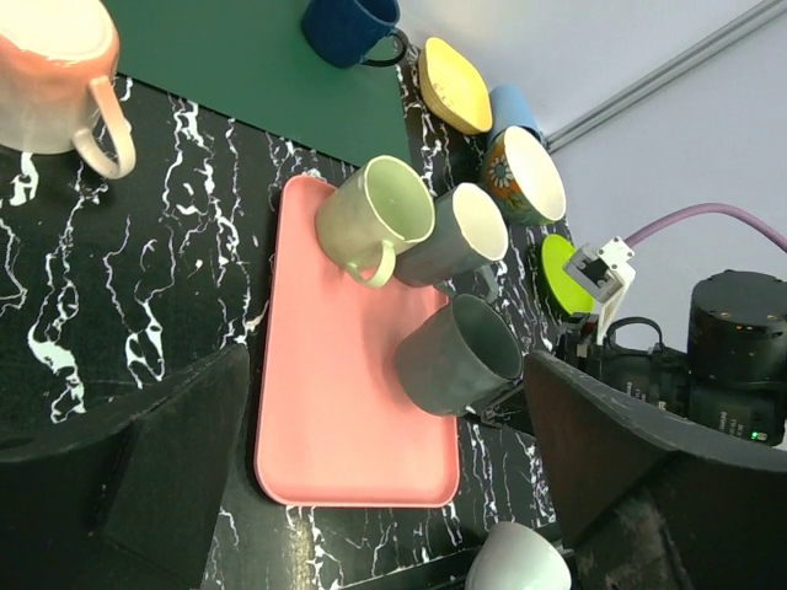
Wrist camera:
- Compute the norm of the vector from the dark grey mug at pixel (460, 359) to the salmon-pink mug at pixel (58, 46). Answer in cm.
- It comes to 33.9 cm.
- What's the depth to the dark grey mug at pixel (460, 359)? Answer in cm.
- That's 39.6 cm.
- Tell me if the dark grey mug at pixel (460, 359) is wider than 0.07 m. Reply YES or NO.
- YES
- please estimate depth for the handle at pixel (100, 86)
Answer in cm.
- The depth is 29.6 cm.
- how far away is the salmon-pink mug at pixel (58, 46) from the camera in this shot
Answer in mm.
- Somewhere near 275 mm.
